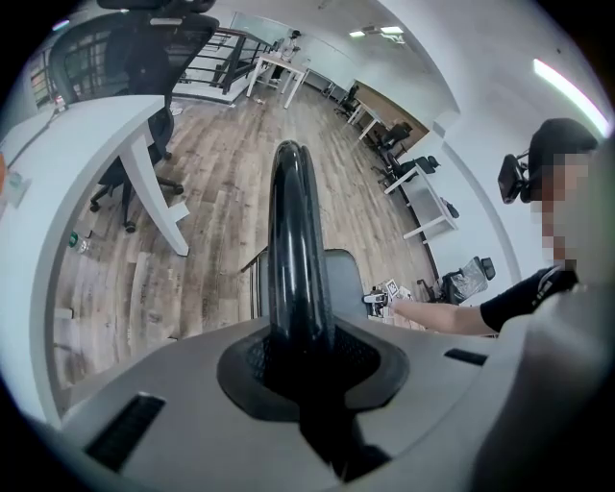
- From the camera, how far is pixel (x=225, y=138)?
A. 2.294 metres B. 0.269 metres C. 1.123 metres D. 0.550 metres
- C
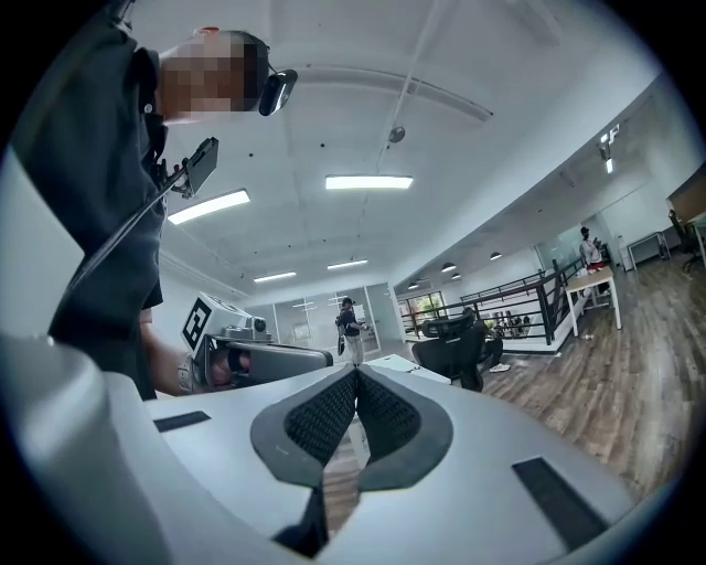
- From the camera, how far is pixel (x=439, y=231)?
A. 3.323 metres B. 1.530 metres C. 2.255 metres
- A
